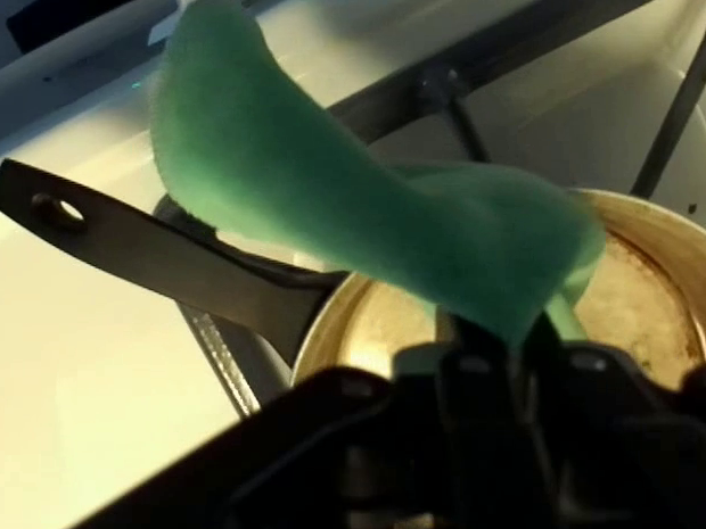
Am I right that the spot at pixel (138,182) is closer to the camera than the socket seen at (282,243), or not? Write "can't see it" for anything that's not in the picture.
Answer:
can't see it
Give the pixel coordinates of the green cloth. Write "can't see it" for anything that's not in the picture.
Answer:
(309,171)
